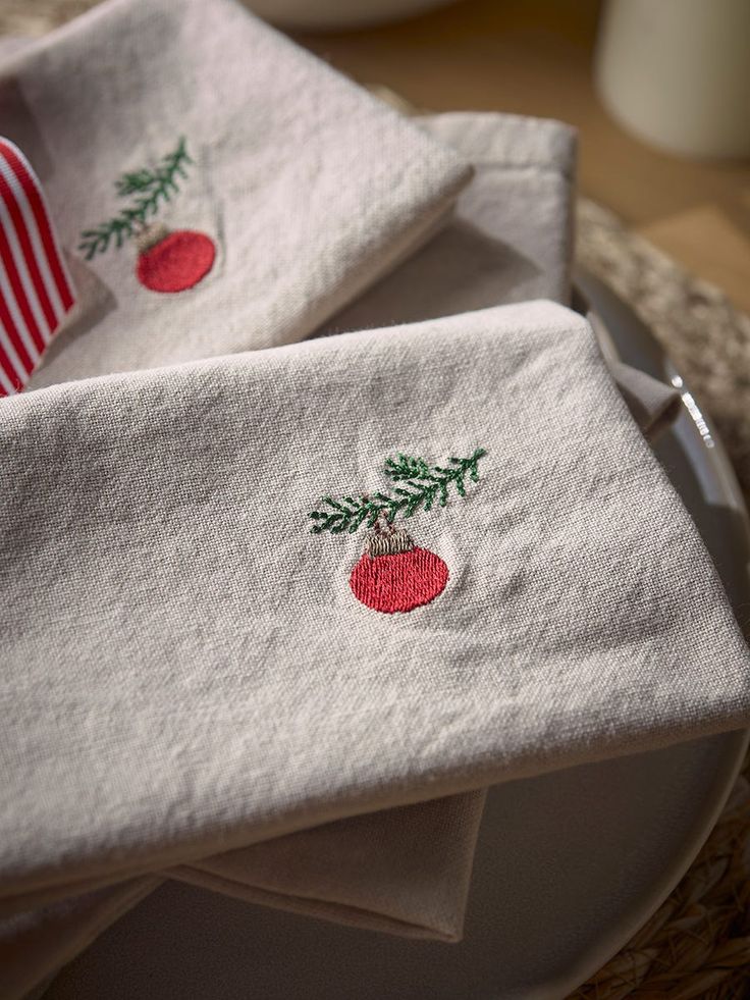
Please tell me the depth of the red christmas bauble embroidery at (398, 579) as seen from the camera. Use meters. Approx. 0.344 meters
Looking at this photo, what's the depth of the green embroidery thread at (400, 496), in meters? Approx. 0.355 meters
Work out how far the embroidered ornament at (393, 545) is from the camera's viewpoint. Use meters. Approx. 0.349 meters
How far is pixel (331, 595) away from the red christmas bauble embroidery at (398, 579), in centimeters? Approx. 1.4 centimeters
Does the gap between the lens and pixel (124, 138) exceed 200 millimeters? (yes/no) Yes
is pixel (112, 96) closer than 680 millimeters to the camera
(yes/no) Yes
